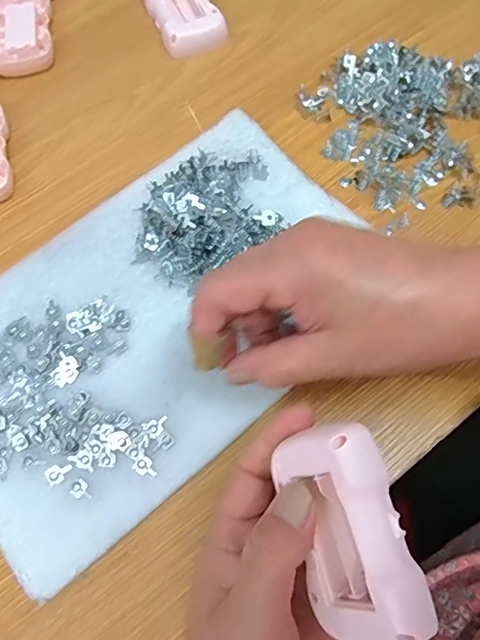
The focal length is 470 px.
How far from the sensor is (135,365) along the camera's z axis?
0.292 meters

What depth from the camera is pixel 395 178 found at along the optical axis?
1.160 ft

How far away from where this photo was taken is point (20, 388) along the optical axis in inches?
11.22

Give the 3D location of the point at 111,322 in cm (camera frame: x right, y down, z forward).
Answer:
(-8.4, 0.2, 30.2)

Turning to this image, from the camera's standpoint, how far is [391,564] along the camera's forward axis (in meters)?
0.171

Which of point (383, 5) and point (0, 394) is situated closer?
point (0, 394)

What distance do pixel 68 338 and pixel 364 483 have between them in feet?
0.673

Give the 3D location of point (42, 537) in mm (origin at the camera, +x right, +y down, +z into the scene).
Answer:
(-112, 123, 252)

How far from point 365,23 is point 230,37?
0.121 meters

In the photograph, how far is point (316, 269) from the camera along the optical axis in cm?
19.7

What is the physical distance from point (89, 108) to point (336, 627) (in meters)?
0.391

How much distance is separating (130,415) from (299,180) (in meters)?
0.205

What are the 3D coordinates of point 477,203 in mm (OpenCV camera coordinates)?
(170, -82, 351)

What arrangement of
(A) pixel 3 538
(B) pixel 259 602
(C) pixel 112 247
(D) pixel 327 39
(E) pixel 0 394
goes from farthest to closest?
(D) pixel 327 39 → (C) pixel 112 247 → (E) pixel 0 394 → (A) pixel 3 538 → (B) pixel 259 602

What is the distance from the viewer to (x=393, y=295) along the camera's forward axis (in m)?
0.194

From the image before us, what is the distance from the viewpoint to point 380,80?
38.4cm

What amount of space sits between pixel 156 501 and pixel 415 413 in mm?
166

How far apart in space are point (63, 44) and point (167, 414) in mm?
342

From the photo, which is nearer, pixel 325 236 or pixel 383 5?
pixel 325 236

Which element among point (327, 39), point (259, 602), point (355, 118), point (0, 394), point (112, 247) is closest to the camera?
point (259, 602)

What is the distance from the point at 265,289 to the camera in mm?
204

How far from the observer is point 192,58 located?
1.331 ft
